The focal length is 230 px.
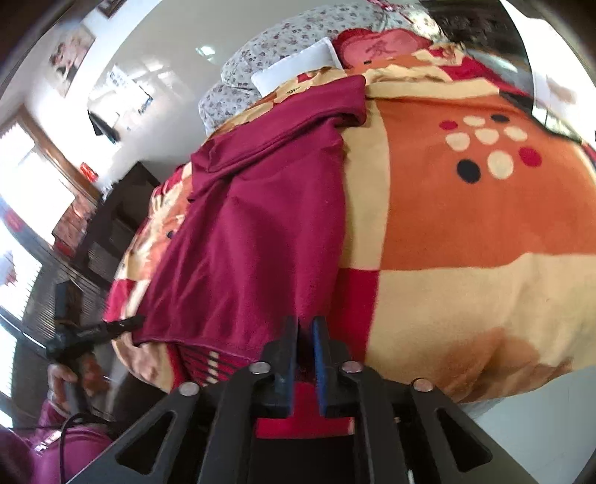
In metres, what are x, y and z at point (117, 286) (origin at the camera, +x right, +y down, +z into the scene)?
(-0.462, 0.055, 0.453)

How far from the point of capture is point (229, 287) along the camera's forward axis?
227mm

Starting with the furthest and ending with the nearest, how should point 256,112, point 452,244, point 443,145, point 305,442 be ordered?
1. point 256,112
2. point 443,145
3. point 452,244
4. point 305,442

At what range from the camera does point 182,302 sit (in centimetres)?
23.9

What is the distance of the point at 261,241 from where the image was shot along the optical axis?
9.12 inches

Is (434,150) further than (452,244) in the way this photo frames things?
Yes

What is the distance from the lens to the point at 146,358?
28.0 centimetres

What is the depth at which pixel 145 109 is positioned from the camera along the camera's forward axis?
45.86 inches

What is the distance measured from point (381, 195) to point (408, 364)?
15.5cm

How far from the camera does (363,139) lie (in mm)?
269

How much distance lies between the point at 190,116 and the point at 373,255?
5.750 ft

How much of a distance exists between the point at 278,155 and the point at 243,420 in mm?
347

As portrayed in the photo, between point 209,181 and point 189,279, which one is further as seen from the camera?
point 209,181

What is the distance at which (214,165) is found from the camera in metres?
0.436

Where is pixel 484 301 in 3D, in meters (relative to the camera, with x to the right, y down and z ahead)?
(0.126, 0.025, 0.117)

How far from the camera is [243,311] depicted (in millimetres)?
191

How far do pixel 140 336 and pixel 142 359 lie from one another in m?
0.071

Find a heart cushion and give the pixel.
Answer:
(376, 47)
